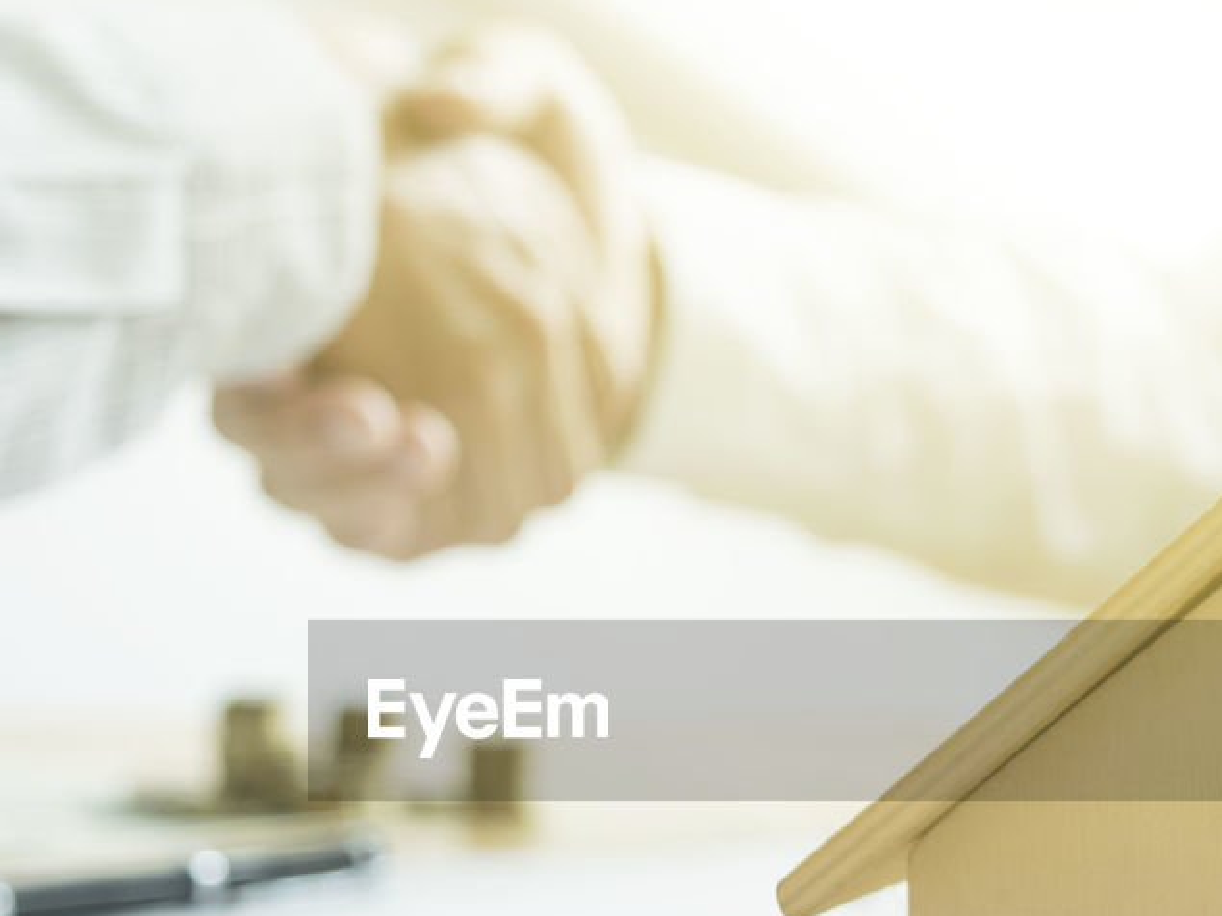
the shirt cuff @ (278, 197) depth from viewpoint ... 72.2 cm
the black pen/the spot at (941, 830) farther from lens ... the black pen
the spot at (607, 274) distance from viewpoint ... 81.8 cm
